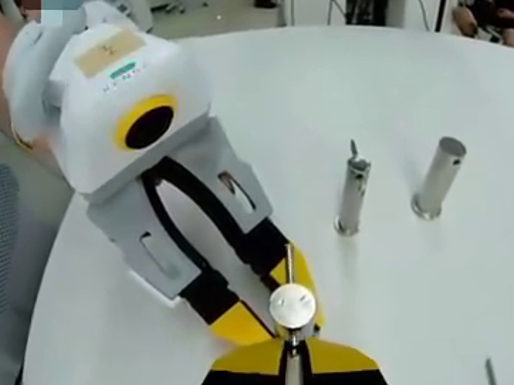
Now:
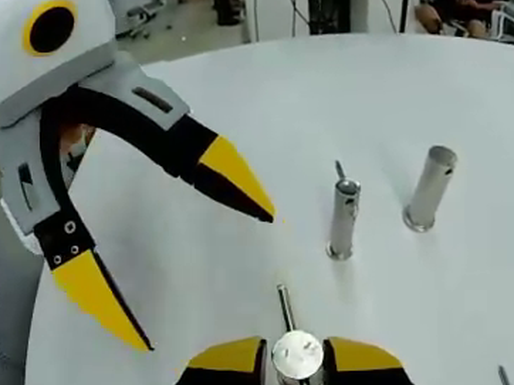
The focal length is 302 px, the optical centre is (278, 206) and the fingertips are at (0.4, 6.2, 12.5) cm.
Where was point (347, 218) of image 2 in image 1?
[356, 193]
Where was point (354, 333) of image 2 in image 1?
[351, 308]
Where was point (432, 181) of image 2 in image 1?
[441, 170]
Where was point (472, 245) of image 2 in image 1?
[474, 238]
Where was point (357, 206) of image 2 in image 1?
[365, 182]
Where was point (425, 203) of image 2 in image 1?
[433, 192]
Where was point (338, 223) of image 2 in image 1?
[348, 199]
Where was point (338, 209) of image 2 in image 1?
[348, 185]
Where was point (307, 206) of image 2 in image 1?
[322, 183]
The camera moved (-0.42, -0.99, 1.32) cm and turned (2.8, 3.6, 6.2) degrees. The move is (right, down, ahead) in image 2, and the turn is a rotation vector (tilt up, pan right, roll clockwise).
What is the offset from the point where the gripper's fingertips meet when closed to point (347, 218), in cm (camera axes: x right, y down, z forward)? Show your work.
Same point in image 1: (356, 193)
Lens distortion: small
Without the rotation = (356, 193) rotated by (-2.8, -3.6, -6.2) degrees = (335, 201)
Parallax in y = 201 − 218 = -17 px
Pixels from centre = 201 − 206 = -5 px
Depth = (focal length × move down − pixels from centre × move ahead) / parallax = (302 × (-0.99) − (-5) × 1.32) / (-17) = (-298.98 − (-6.6)) / (-17) = -292.38 / (-17) = 17.2 cm
Right of the camera = (x − centre x) × depth / focal length = (347 − 278) × 17.2 / 302 = 3.9 cm
Down from the camera = (y − centre y) × depth / focal length = (218 − 206) × 17.2 / 302 = 0.7 cm
Offset = (right, down, depth) − fingertips = (3.9, 0.7, 17.2) − (0.4, 6.2, 12.5) = (3.5, -5.5, 4.7) cm
Between the fingers? no
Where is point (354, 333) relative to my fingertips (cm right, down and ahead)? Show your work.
Same point in image 1: (351, 308)
Lens distortion: too large to triangulate
Estimated depth ≈ 16.3 cm
Right of the camera ≈ 4.5 cm
Down from the camera ≈ 7.5 cm
Offset = (right, down, depth) − fingertips = (4.5, 7.5, 16.3) − (0.4, 6.2, 12.5) = (4.1, 1.3, 3.8) cm
Between the fingers? no
